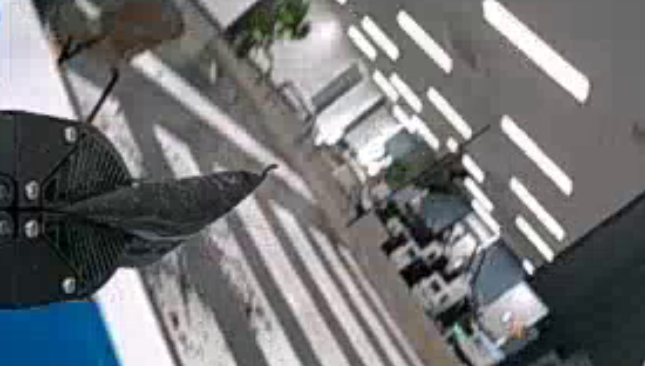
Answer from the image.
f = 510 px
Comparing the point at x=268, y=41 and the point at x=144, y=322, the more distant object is the point at x=268, y=41.
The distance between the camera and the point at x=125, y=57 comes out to 226 centimeters.
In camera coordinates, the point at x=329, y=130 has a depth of 783 centimeters.
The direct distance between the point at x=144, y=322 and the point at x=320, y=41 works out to 748 centimeters.
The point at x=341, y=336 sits 397 centimeters from the camera.
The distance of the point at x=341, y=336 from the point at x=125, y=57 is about 267 centimeters.
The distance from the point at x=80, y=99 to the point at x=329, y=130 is 533 centimeters.
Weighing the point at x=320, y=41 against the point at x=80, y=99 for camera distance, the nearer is the point at x=80, y=99.
